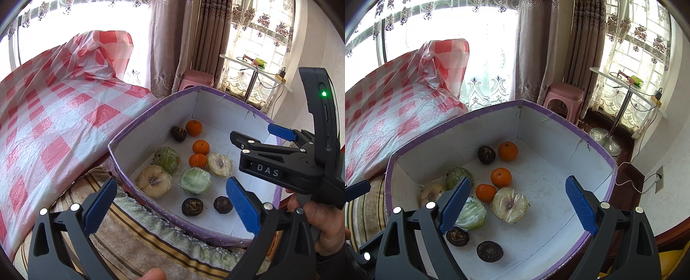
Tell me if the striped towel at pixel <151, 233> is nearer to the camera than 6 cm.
no
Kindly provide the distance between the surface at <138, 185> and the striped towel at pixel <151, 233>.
approx. 11.7 cm
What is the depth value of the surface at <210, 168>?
approx. 26.6 cm
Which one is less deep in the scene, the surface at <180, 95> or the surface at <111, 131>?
the surface at <111, 131>
